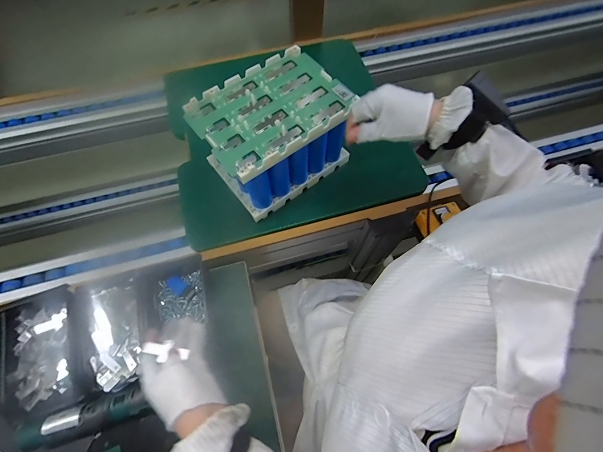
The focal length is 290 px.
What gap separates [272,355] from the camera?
0.550 m

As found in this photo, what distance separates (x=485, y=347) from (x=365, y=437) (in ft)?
0.449

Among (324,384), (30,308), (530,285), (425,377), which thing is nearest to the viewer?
(530,285)

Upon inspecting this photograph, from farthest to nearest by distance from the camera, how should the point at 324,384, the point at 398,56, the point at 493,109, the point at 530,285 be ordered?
the point at 398,56
the point at 324,384
the point at 493,109
the point at 530,285

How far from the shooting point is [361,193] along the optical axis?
1.997ft

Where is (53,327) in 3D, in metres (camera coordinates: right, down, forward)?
(-0.410, 0.168, 0.485)

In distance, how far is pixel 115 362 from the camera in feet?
1.501

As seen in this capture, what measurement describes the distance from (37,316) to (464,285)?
63.0 centimetres

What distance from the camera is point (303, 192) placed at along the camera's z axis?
59.0cm

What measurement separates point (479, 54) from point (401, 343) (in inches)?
36.12

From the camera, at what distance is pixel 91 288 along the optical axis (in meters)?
0.487

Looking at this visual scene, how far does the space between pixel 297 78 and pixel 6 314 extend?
2.008ft

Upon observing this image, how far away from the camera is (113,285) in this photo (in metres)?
0.492

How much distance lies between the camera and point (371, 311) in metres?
0.330

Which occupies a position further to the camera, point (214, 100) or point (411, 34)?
point (411, 34)

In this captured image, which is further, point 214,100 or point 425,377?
point 214,100

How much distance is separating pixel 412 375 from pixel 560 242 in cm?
15.8

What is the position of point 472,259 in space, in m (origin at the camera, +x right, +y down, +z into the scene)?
(0.163, 0.031, 0.279)

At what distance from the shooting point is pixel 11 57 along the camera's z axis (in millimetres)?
1929

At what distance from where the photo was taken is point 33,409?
439mm

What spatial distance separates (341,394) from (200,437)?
0.509ft

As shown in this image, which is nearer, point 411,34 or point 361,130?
point 361,130

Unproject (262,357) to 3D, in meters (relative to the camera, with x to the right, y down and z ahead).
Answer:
(-0.069, 0.234, 0.522)
